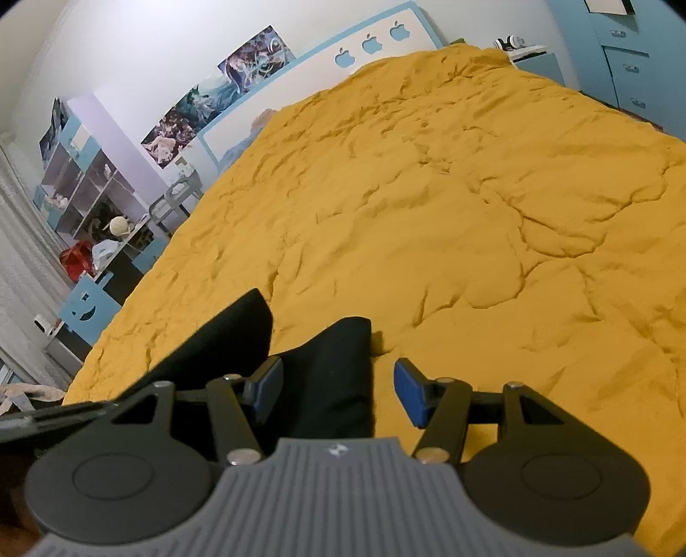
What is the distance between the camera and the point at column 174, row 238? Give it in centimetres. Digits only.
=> 112
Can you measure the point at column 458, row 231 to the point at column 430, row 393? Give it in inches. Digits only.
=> 10
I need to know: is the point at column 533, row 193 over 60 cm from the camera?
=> No.
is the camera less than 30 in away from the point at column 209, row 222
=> No.
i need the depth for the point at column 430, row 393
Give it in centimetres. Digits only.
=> 9
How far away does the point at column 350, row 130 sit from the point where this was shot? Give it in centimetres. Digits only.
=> 100
